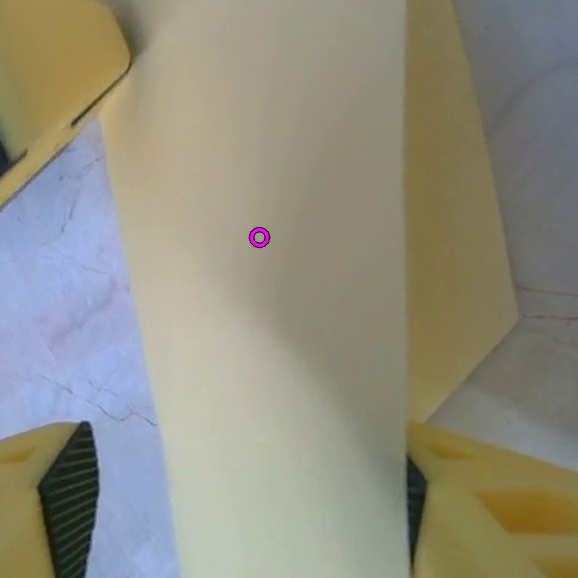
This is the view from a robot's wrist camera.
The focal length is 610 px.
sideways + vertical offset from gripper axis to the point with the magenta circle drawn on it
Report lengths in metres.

0.006 meters to the right / 0.014 meters up.

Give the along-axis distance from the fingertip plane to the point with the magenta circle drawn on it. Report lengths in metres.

0.045 meters.

